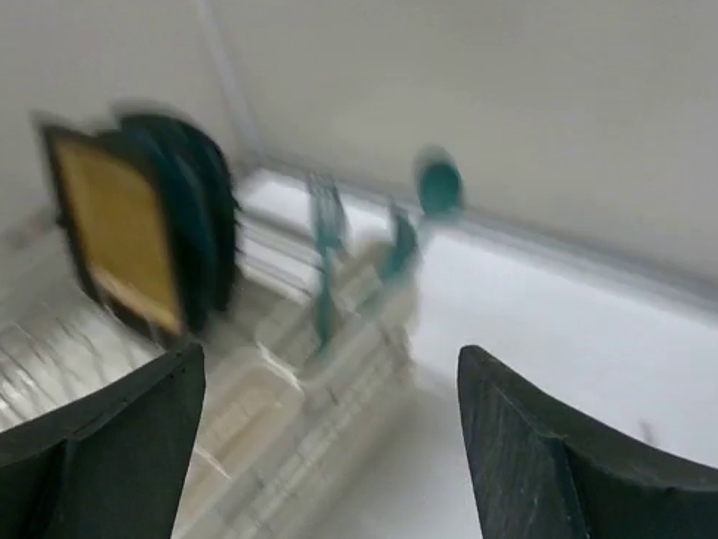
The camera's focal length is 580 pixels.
What is the depth value of the spot at pixel (x=322, y=240)? In centimeters, please. The depth is 37.3 cm.
The spot at pixel (x=701, y=301) — depth? In centimeters, please. About 55.9 cm.
Does the camera see the spot at pixel (x=198, y=72) from a shorter distance than the spot at pixel (x=74, y=263)? No
Checking: how far is the spot at pixel (x=21, y=21) from my camera right now? In centimeters, please. 60.3 cm or so.
